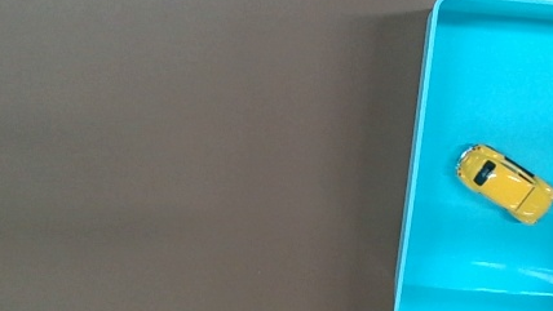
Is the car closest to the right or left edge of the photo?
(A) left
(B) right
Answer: (B) right
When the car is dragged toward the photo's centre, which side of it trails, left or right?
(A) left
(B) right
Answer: (B) right
